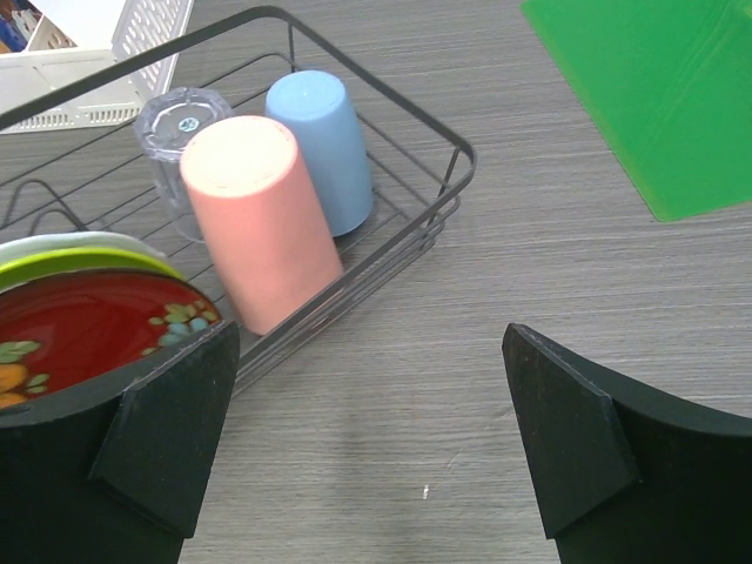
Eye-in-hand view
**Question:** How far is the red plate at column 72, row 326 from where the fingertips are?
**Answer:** Approx. 0.158 m.

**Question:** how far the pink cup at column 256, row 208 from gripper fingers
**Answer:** Approx. 0.123 m.

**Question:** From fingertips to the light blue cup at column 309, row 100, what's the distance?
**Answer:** Approx. 0.205 m.

